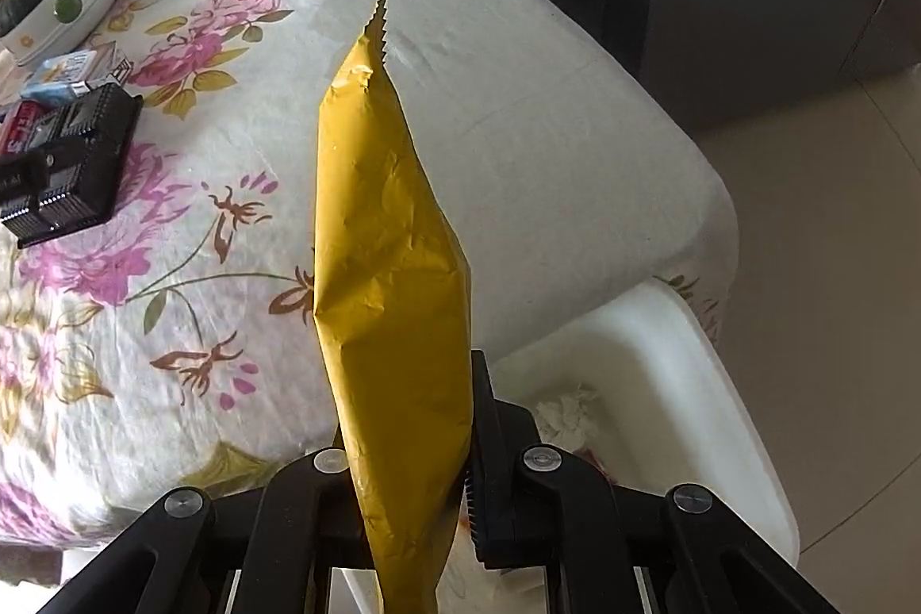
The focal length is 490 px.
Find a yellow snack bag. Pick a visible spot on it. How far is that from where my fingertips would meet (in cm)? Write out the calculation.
Where the fingertips would meet: pixel (440, 377), depth ≈ 12.9 cm
Yellow snack bag: pixel (391, 273), depth ≈ 7.6 cm
Forward = object depth - fingertip depth = 7.6 - 12.9 = -5.3 cm
Right of the fingertips ≈ -0.8 cm
Down from the fingertips ≈ -3.2 cm
Straight-line distance = sqrt(forward^2 + right^2 + down^2) = sqrt((-5.3)^2 + (-0.8)^2 + (-3.2)^2) = 6.2 cm
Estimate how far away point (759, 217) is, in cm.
50.8
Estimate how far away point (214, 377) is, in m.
0.21
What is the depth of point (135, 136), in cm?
30.2
